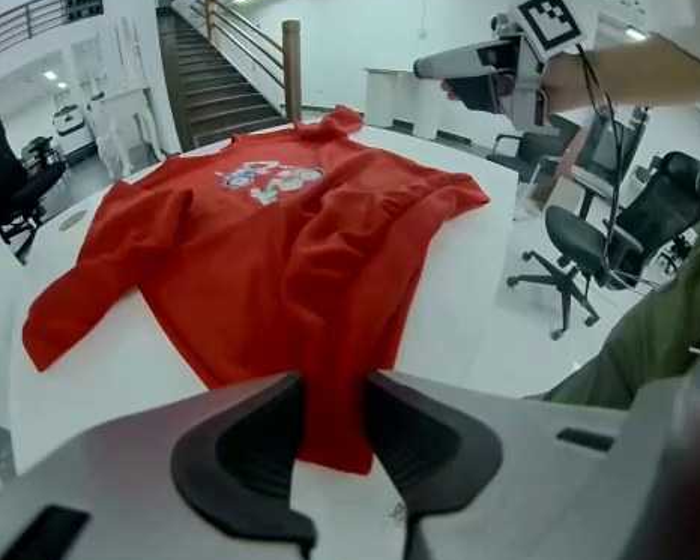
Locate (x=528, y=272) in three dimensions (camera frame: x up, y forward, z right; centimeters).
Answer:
(3.6, 138.2, 124.6)

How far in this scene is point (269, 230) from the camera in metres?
0.184

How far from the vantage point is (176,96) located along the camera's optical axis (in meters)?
1.255

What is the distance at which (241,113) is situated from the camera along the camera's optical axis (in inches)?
81.76

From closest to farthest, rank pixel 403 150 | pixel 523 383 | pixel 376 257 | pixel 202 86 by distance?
pixel 376 257, pixel 403 150, pixel 523 383, pixel 202 86

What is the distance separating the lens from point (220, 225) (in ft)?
0.665

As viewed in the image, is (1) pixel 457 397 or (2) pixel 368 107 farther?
(2) pixel 368 107

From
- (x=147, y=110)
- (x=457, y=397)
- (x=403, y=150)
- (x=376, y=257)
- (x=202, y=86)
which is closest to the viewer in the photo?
(x=457, y=397)

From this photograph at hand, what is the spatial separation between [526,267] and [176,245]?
188.5 centimetres

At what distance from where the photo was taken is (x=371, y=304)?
137 millimetres

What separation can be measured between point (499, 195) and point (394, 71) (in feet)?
9.839

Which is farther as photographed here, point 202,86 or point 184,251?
point 202,86

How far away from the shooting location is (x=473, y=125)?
2.311m

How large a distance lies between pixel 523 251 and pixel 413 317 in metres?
1.904

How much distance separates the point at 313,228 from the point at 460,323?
13.1 centimetres

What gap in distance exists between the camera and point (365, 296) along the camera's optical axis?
0.465 feet

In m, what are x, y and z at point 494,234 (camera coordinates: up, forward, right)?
(0.051, 0.241, 0.171)

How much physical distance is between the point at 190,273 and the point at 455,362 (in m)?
0.201

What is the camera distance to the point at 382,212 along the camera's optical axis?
0.186 metres

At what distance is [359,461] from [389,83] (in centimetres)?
342.5

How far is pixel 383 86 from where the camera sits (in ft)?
7.560

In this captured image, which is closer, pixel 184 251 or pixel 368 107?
pixel 184 251

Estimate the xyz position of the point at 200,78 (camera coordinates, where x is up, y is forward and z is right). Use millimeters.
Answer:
(2593, 1907, -1889)
